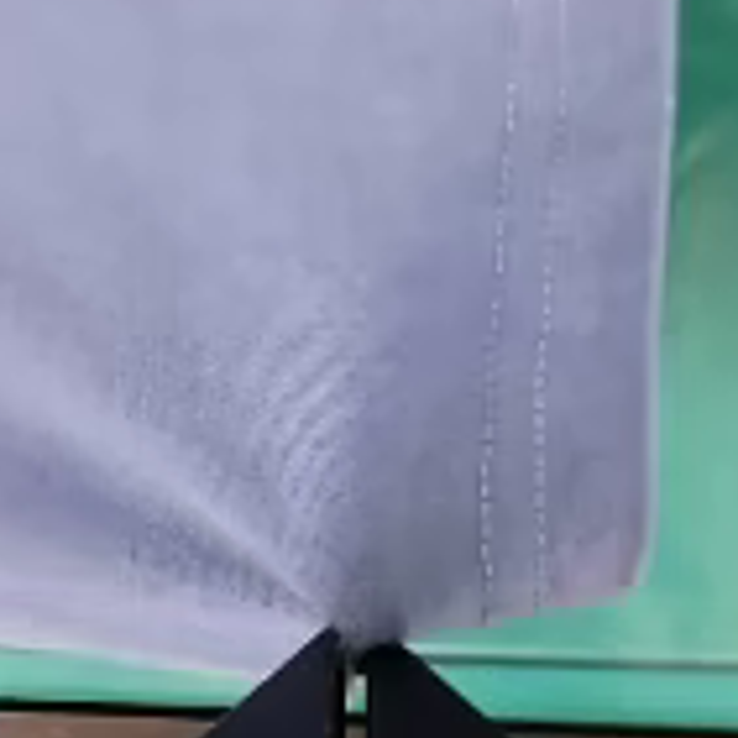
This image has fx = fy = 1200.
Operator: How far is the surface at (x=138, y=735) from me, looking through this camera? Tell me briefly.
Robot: Close to 283 millimetres.
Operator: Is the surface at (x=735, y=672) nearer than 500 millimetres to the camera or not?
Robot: yes
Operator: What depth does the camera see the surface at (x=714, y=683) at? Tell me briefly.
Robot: 255 millimetres or so.
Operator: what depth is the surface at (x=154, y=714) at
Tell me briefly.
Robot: The camera is 280 millimetres from the surface at (x=154, y=714).
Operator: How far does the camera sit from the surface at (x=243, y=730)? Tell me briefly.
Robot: Around 128 millimetres.
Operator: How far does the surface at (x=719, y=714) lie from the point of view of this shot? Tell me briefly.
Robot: Maybe 259 millimetres.
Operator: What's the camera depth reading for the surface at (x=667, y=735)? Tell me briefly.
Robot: Somewhere near 264 millimetres.
